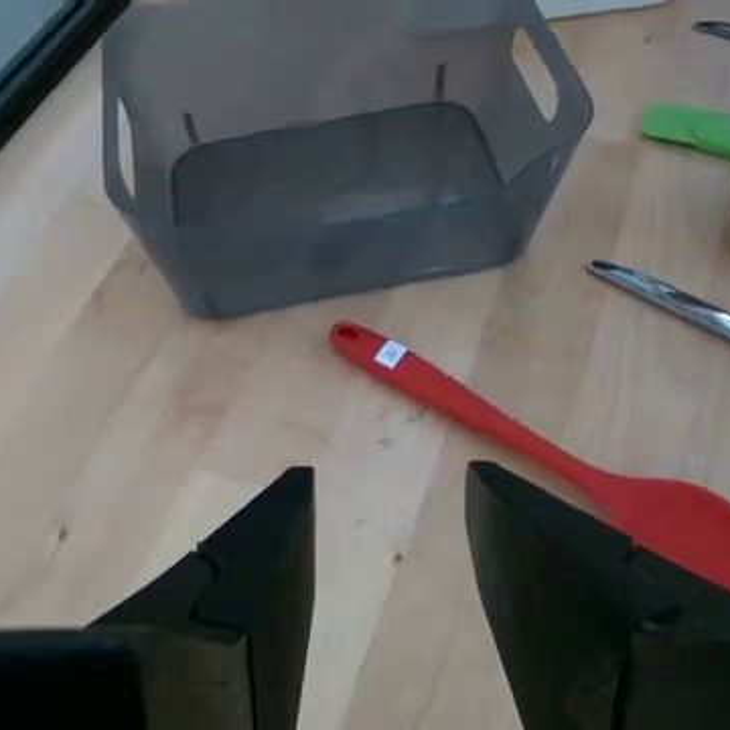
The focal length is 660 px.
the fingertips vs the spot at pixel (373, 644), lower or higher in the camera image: higher
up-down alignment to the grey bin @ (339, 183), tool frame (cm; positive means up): 3
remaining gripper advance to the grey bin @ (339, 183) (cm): 27
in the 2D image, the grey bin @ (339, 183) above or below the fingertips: above
